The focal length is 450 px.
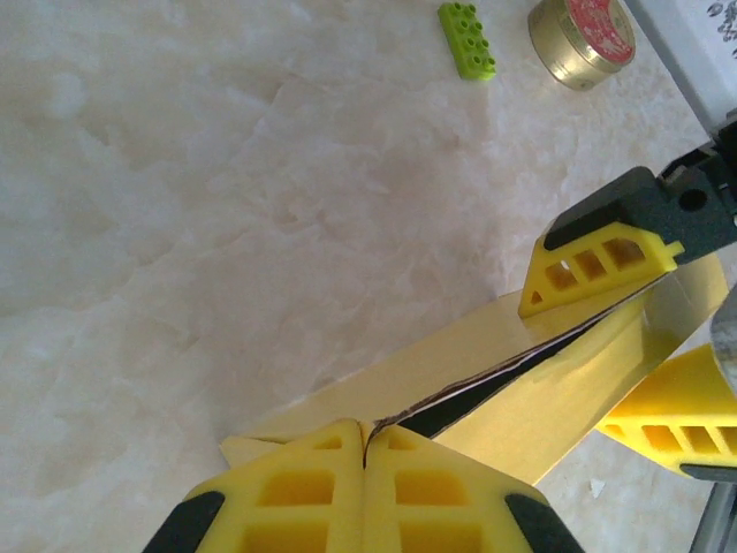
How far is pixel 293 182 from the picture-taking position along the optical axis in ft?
0.877

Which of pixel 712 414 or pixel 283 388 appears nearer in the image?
pixel 712 414

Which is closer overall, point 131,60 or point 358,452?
point 358,452

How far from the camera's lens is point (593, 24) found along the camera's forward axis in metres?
0.400

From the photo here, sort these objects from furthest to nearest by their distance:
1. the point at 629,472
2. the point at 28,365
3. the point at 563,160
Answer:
1. the point at 563,160
2. the point at 629,472
3. the point at 28,365

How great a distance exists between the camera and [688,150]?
0.510 meters

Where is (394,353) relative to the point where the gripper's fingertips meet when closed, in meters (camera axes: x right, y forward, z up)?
(0.019, 0.176, -0.009)

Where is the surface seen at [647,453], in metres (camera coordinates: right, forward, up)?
(0.105, 0.164, -0.063)

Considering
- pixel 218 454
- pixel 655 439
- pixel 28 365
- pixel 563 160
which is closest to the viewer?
pixel 655 439

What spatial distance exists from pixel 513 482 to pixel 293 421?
6.72 inches

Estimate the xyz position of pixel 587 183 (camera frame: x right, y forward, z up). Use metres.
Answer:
(0.204, 0.404, 0.087)

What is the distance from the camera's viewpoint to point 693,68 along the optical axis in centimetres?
57.8

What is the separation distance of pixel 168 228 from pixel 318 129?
0.114 meters

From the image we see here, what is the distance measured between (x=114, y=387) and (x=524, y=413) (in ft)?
0.568

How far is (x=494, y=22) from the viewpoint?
0.401 m

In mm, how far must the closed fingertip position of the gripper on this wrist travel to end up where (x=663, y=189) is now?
114

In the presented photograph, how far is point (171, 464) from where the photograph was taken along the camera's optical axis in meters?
0.203

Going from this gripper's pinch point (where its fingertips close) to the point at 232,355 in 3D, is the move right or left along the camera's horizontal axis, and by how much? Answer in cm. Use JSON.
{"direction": "left", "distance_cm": 6.5}

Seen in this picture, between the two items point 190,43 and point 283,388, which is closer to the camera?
point 283,388

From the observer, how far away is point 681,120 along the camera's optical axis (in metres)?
0.521

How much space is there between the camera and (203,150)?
0.247m

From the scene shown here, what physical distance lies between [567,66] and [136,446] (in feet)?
1.466

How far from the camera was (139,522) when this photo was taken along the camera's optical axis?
0.630ft

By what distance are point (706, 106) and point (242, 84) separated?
61.6 centimetres

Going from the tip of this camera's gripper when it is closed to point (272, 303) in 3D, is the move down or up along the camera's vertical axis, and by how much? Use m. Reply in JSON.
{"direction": "up", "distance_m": 0.022}

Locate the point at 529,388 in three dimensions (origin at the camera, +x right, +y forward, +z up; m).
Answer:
(0.047, 0.126, -0.030)

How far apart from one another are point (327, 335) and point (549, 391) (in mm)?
143
